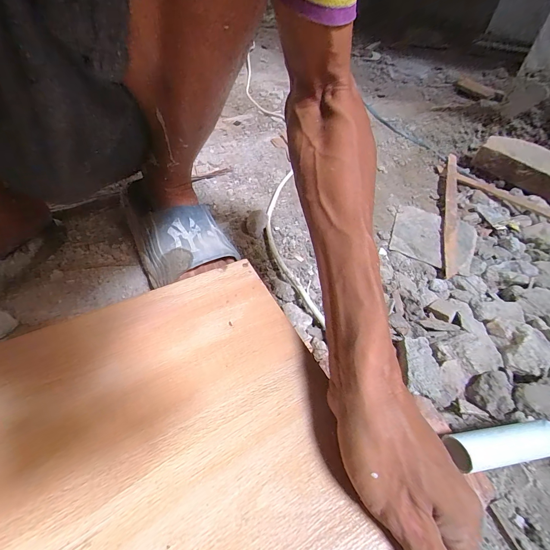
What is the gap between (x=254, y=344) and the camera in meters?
0.265

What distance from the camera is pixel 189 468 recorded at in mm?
202

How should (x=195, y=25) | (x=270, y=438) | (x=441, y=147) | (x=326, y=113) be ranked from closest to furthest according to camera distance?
(x=195, y=25)
(x=270, y=438)
(x=326, y=113)
(x=441, y=147)

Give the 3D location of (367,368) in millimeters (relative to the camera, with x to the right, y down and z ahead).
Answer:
(58, 59, 190)

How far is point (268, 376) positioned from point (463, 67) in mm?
1715

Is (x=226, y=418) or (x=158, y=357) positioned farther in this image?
(x=158, y=357)

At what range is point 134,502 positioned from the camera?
18.8cm

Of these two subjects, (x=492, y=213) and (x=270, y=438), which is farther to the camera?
(x=492, y=213)

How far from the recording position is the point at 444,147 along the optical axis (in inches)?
31.38

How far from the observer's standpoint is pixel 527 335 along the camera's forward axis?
405 mm

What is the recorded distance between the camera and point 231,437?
21.6 centimetres

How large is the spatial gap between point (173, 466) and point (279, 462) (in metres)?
0.070

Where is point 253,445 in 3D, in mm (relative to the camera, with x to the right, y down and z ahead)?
(-15, 120, 213)

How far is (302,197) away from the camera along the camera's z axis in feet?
0.952

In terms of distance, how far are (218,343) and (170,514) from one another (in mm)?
118

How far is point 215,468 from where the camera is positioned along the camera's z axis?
0.665ft

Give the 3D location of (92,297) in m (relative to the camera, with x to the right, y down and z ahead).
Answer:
(-0.245, 0.030, 0.406)

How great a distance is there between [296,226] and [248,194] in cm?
14.0

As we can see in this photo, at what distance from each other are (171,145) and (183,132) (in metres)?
0.034

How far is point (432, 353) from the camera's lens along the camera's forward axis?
0.374 meters

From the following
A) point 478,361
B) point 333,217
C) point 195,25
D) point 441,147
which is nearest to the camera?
point 195,25

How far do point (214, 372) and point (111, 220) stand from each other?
400 mm

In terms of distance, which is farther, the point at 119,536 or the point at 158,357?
the point at 158,357
